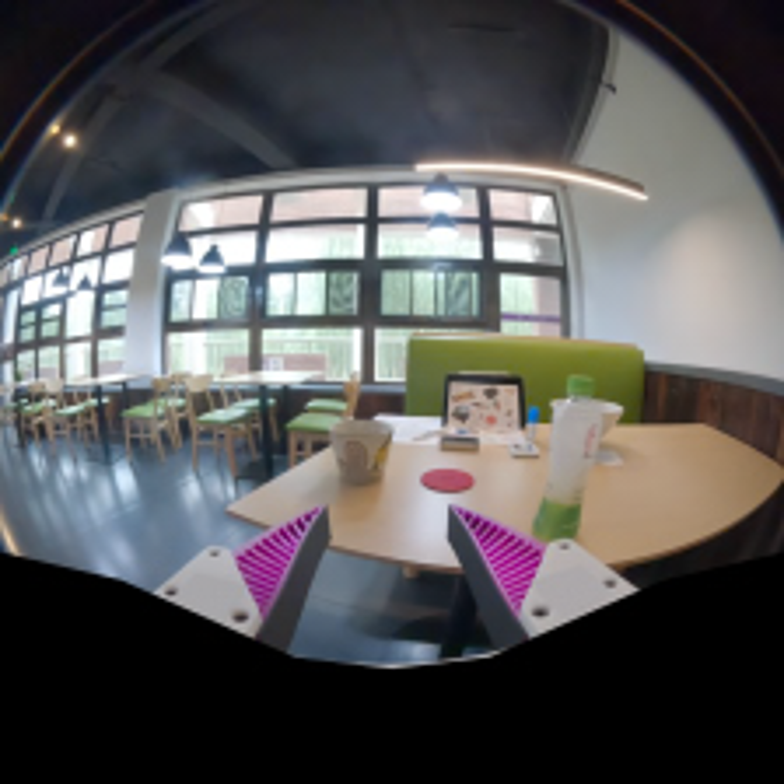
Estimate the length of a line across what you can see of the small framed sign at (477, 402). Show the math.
Physical span ≈ 22.2 cm
Edges: (446, 402), (523, 402)
Apparent span = 523 − 446 = 77 px
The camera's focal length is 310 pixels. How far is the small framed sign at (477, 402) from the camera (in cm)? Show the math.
Distance = focal length × physical span ÷ apparent span = 310 × 22.2 ÷ 77 = 89.4 cm
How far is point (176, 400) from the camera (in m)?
2.429
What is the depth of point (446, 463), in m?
0.566
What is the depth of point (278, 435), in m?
2.693
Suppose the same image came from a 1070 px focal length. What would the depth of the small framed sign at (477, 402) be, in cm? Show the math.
Distance = focal length × physical span ÷ apparent span = 1070 × 22.2 ÷ 77 = 308.5 cm
